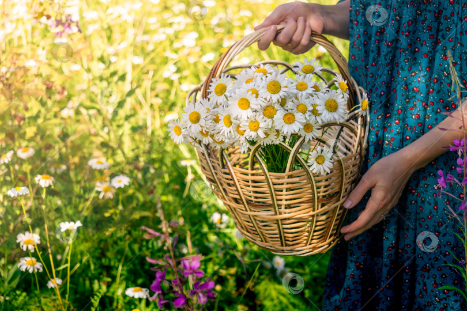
<question>Does the camera see the spot at (384, 49) from a shorter distance than the spot at (278, 92)? (yes/no)</question>
<answer>no</answer>
<question>What's the range from the camera to the bouquet of daisies at (266, 113)? Tell me briefly.</question>
<answer>Roughly 89.2cm from the viewpoint.</answer>
<question>Please report the distance between the lens and the wicker basket at (294, 189). Tell me briefly.</question>
<answer>Roughly 99.3cm.</answer>
